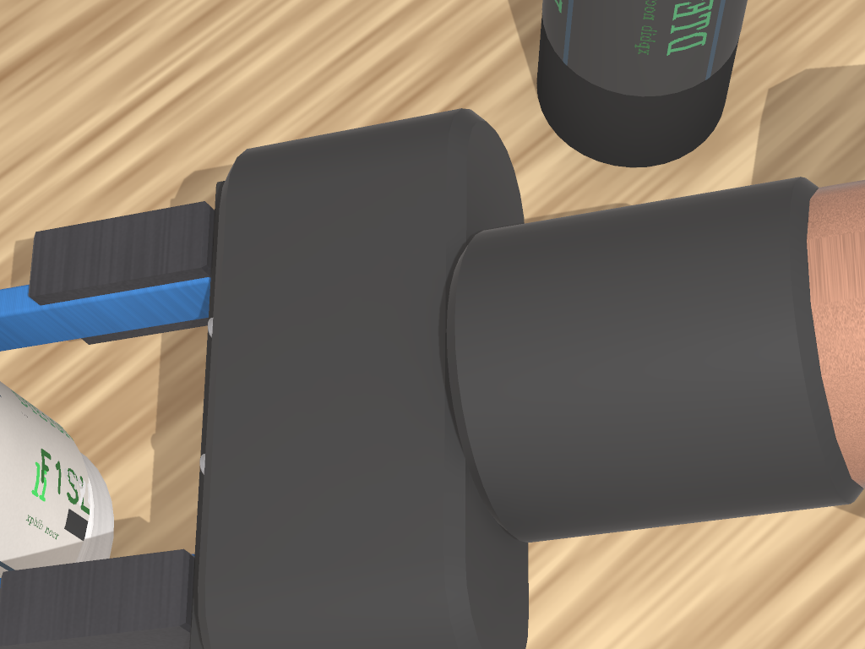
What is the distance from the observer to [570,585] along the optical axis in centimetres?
63.6

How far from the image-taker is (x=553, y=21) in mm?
661

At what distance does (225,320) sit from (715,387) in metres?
0.120

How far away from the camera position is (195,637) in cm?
49.8

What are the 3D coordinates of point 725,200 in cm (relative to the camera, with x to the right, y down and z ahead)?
(6.2, -2.6, 47.7)

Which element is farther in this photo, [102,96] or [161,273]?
[102,96]

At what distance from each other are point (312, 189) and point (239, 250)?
22mm

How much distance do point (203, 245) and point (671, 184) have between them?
20.6 cm

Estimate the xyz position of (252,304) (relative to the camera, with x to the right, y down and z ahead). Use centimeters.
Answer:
(-4.1, -0.5, 51.4)

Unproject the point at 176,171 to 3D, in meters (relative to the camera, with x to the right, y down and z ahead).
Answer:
(-0.079, -0.048, 0.699)

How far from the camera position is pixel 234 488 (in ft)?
1.627

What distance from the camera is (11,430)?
1.817ft

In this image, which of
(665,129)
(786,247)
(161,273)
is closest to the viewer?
(786,247)

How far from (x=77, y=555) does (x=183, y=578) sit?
84mm

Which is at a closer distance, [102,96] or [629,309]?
[629,309]

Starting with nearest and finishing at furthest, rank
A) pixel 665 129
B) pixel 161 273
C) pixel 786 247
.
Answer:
pixel 786 247
pixel 161 273
pixel 665 129

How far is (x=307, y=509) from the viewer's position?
487 mm

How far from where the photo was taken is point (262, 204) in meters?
0.525

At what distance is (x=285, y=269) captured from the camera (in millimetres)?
515

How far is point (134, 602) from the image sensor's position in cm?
50.4

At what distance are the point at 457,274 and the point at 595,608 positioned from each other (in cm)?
17.5

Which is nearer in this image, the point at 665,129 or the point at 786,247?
the point at 786,247
